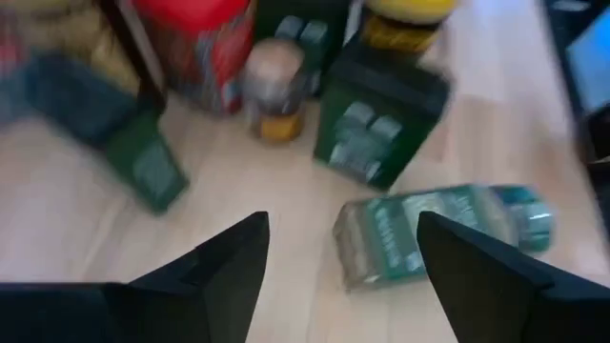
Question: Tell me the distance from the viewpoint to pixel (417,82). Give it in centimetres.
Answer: 14.5 centimetres

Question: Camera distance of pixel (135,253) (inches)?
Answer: 6.8 inches

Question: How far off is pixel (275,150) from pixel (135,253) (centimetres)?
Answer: 10.6 centimetres

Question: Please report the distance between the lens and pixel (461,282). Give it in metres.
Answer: 0.077 metres

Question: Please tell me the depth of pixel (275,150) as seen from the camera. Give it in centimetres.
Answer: 21.4 centimetres

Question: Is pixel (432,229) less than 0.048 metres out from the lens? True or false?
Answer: false

